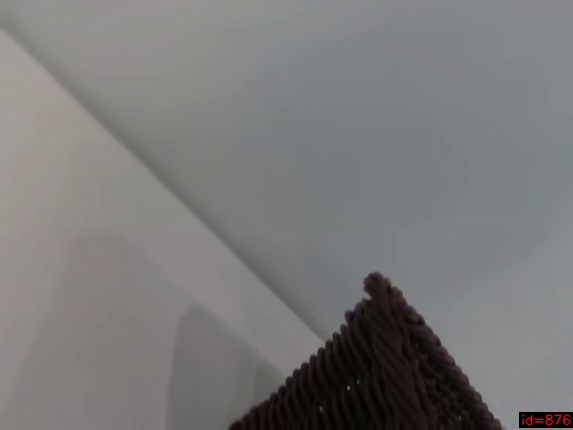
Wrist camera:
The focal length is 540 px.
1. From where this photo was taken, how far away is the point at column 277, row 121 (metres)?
Roughly 0.362 m from the viewpoint.
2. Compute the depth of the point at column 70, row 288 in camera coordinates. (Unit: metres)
About 0.254 m.
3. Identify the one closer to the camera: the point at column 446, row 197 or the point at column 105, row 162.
The point at column 105, row 162 is closer to the camera.
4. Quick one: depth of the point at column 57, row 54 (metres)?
Its depth is about 0.325 m.
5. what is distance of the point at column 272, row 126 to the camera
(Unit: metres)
The camera is 0.364 m from the point at column 272, row 126.
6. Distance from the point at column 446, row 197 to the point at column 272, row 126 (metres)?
Around 0.143 m.
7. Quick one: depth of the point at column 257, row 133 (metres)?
It's about 0.367 m away.
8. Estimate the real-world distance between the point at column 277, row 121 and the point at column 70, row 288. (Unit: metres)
0.174 m or so.
